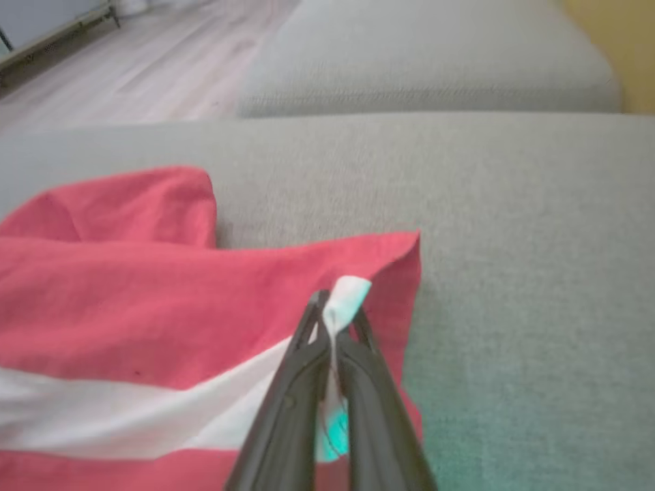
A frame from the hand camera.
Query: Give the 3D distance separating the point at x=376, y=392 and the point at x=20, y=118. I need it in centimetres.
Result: ~211.5 cm.
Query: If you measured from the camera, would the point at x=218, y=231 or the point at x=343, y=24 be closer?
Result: The point at x=218, y=231.
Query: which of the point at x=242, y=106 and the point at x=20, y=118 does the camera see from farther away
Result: The point at x=20, y=118.
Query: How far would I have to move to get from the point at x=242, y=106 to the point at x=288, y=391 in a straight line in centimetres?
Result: ~52.0 cm.
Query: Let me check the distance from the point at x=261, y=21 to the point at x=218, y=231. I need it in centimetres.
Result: ~232.1 cm.
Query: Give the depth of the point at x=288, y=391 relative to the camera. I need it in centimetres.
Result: ~6.6 cm.
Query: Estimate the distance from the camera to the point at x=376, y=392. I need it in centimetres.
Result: ~6.4 cm.
